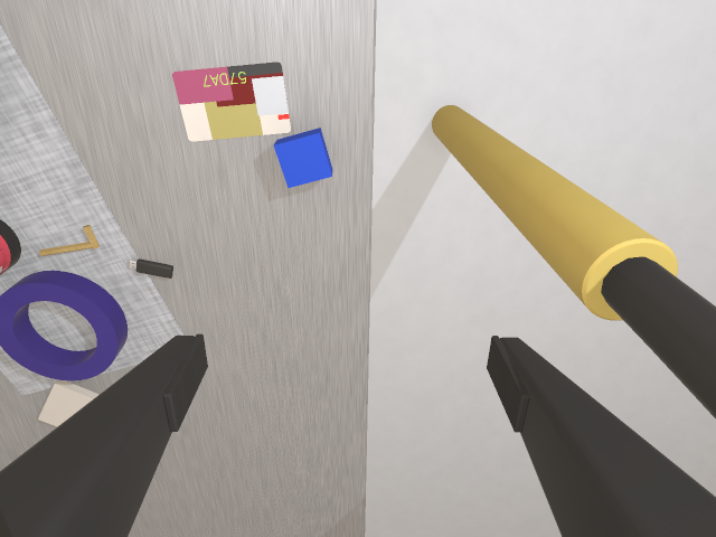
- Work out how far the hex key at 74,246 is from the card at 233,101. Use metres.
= 0.201
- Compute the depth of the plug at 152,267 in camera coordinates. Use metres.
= 0.426
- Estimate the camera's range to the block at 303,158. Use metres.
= 0.368
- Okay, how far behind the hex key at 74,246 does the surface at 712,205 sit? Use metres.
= 0.888
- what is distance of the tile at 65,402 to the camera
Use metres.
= 0.496
